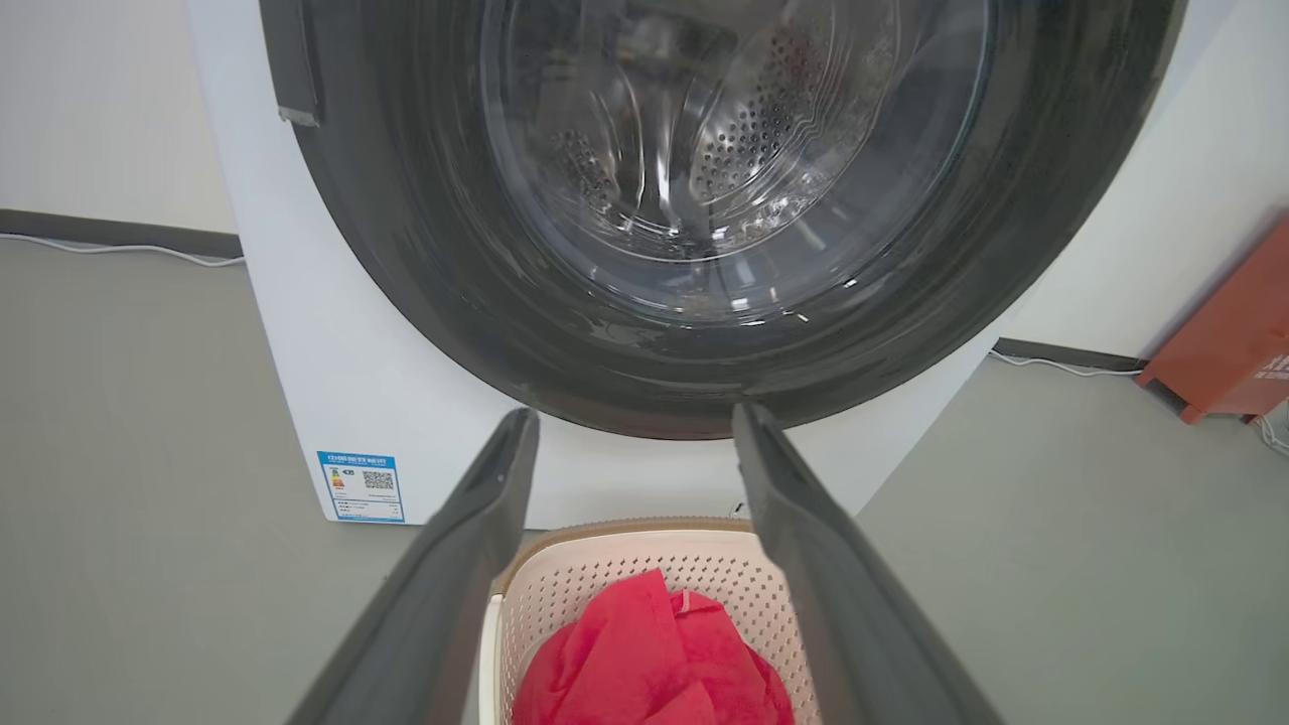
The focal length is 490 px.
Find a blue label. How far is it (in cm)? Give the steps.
Position in the image: (361, 486)
Edges: (326, 485), (399, 488)
Span in the image = sqrt((399 - 326)**2 + (488 - 485)**2) = 73 px
Real span ~ 7.2 cm
Distance = focal length * real span / span in the image = 490 * 7.2 / 73 = 48.3 cm
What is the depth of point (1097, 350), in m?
1.085
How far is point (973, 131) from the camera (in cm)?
30.4
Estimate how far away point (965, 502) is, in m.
0.748
